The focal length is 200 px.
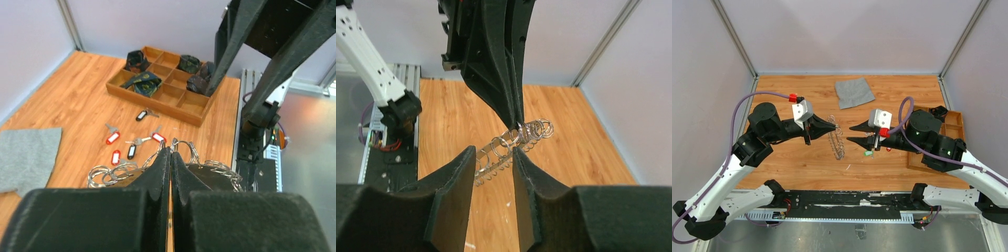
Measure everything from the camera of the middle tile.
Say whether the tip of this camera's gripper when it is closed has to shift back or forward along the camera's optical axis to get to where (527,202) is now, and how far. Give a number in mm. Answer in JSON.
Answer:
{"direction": "back", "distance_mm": 81}

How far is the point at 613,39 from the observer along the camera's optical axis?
0.820 meters

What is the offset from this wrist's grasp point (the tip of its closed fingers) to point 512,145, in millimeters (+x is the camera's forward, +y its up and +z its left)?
(59, -2, -17)

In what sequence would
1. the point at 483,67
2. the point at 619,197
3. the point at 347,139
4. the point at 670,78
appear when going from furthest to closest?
the point at 670,78
the point at 347,139
the point at 483,67
the point at 619,197

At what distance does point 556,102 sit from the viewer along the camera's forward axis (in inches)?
33.91

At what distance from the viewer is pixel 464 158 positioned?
4.56 inches

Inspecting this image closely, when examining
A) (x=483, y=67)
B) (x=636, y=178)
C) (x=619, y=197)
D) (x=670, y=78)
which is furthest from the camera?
(x=636, y=178)

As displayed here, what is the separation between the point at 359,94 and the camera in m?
0.630

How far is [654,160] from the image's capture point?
0.671 metres

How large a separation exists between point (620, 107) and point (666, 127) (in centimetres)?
17.8

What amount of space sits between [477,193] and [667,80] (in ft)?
2.209

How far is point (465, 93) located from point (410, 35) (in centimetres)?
26.1

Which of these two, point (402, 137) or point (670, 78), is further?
point (670, 78)

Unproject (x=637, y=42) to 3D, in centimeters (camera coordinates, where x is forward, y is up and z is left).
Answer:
(72.8, 29.9, -48.5)

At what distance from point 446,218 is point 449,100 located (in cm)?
67.3

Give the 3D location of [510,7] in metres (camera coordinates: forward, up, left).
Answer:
(0.169, 0.097, -0.007)

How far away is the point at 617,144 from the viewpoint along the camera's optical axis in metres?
0.801

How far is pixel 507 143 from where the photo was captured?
208 millimetres

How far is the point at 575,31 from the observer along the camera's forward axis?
2.598 ft

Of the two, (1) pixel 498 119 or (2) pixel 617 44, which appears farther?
(2) pixel 617 44

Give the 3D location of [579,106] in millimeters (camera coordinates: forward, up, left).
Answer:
(892, 80, -336)

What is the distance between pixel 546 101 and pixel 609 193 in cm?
84.2

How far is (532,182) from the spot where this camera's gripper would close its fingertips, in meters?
0.069

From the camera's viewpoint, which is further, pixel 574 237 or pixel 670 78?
pixel 670 78

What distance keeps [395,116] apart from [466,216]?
1.410 feet

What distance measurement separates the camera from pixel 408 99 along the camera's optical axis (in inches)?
19.12

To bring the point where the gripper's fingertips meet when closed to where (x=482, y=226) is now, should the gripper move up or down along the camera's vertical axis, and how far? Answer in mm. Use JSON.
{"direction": "down", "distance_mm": 227}
